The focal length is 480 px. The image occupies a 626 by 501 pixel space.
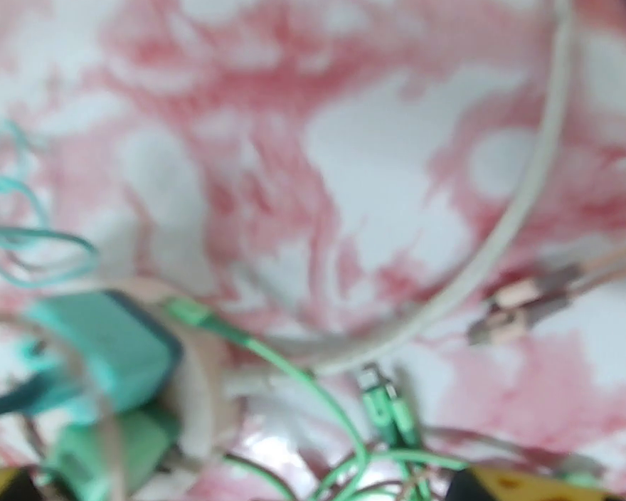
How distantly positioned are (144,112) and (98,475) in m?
0.15

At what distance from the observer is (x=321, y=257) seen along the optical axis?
17.5 centimetres

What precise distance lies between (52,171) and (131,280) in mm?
86

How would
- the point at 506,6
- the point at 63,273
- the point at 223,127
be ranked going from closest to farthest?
the point at 506,6, the point at 223,127, the point at 63,273

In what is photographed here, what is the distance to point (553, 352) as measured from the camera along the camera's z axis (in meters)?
0.15

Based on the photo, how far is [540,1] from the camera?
138 mm

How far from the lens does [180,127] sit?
0.19 meters

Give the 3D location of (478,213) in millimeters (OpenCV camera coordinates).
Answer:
(57, -13, 156)

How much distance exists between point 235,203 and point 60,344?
89mm

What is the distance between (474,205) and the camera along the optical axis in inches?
6.13

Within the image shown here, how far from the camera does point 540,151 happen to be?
146mm

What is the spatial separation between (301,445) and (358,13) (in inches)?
6.73

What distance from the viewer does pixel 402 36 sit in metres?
0.16

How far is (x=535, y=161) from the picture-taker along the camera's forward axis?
14.7 centimetres

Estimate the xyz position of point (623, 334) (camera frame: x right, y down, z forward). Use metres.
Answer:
(0.115, 0.027, 0.140)

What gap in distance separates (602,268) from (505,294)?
0.04 meters

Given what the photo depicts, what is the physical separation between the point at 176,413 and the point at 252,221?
7.8 centimetres

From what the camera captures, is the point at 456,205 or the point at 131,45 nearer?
the point at 456,205

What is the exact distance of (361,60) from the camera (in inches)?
6.43

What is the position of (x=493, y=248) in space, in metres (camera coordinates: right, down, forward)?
(0.061, -0.001, 0.151)

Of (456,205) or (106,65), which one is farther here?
(106,65)

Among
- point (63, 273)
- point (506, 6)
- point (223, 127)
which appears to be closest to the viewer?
point (506, 6)

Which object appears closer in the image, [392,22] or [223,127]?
[392,22]
